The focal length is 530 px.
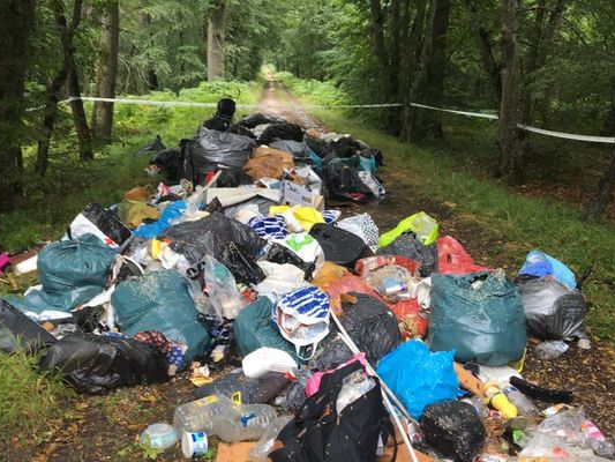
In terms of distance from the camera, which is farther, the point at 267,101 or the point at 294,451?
the point at 267,101

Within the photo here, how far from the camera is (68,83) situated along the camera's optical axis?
949 centimetres

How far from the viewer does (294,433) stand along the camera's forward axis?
99.9 inches

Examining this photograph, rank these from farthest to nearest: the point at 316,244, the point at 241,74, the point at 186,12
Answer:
the point at 241,74 > the point at 186,12 > the point at 316,244

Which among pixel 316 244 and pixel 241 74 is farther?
pixel 241 74

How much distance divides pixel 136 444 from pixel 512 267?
367 cm

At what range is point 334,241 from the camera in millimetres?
4816

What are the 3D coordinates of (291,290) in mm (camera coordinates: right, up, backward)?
(-120, -441, -3913)

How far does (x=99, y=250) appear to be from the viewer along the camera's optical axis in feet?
13.6

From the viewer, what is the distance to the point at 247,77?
35.1 m

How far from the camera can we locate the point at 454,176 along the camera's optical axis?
8.63m

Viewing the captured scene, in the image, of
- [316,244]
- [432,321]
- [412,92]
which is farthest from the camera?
[412,92]

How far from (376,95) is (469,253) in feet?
34.0

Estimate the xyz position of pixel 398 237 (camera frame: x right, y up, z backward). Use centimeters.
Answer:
(85, -6, -493)

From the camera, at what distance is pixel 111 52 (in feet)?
36.4

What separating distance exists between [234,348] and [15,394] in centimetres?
136

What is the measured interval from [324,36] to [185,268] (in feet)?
109

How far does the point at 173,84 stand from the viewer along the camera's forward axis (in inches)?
1084

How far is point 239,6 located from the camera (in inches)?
955

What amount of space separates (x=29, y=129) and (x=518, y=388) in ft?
17.7

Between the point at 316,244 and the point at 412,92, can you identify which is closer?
the point at 316,244

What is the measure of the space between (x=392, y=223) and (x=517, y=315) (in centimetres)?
298

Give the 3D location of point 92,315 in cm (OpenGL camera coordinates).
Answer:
(-150, -59, -367)
